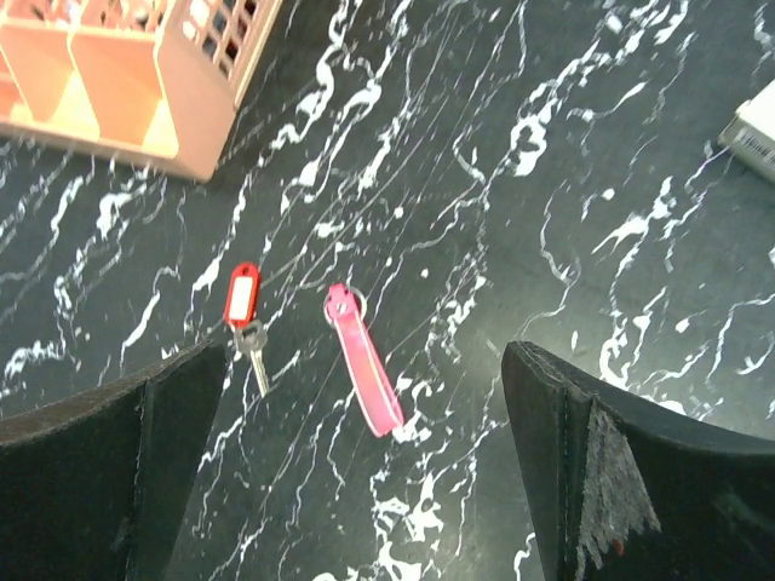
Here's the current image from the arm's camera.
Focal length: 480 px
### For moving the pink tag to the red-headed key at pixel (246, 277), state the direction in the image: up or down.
Up.

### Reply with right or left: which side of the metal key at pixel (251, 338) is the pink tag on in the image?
Right.

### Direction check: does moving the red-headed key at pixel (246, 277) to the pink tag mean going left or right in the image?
Right.

